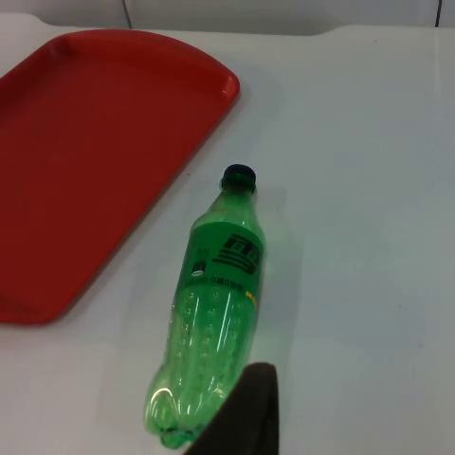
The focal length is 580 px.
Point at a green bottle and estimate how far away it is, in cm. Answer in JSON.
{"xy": [213, 315], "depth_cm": 39.4}
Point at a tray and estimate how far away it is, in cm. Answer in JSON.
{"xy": [108, 109], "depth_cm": 62.7}
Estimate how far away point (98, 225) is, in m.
0.521
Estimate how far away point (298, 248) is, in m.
0.501
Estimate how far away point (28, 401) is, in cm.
41.8
